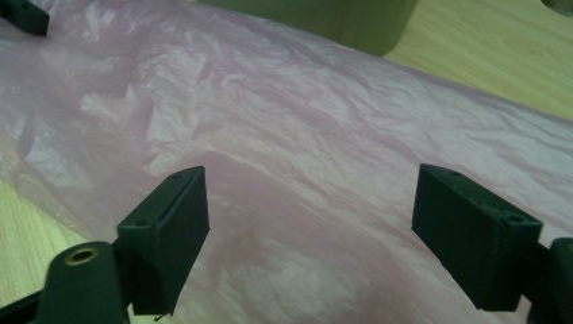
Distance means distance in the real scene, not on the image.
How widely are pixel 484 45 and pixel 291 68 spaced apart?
14.8cm

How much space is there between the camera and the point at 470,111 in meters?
0.176

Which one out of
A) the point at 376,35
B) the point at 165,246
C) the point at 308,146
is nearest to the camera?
the point at 165,246

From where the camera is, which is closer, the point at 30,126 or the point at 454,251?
the point at 454,251

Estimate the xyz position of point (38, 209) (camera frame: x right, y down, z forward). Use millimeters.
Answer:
(-113, 22, 133)

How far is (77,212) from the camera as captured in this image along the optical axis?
0.436 ft

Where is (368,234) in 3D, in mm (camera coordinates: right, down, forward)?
(36, 32, 130)

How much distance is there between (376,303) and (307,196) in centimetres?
5.3

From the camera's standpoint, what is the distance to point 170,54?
7.83 inches

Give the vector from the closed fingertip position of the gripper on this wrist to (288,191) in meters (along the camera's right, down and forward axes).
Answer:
(-0.008, 0.007, 0.029)

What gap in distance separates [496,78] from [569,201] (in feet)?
0.300

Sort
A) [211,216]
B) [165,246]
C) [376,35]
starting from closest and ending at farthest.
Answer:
[165,246] < [211,216] < [376,35]

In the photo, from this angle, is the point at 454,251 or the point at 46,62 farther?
the point at 46,62

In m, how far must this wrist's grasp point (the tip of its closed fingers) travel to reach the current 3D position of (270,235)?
0.034

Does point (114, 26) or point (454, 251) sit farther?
point (114, 26)

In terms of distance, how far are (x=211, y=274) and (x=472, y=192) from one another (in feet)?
0.317

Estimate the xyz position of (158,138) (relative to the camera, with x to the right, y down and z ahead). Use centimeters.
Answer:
(-6.8, -1.3, 15.8)

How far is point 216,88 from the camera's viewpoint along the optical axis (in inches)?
7.12

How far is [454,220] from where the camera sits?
7.9cm

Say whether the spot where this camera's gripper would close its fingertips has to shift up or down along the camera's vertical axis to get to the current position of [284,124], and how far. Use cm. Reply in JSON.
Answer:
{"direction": "up", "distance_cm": 2.7}

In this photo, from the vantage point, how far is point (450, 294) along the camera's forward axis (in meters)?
0.116

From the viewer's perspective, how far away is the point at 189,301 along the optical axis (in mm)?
112

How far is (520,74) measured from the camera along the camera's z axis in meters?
0.197

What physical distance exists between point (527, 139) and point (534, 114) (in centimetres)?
2.5

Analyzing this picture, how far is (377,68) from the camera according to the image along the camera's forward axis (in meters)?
0.197

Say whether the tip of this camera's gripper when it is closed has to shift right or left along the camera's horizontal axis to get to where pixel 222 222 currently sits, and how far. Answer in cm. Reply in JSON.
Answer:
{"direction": "left", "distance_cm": 3.7}

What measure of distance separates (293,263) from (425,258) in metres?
0.056
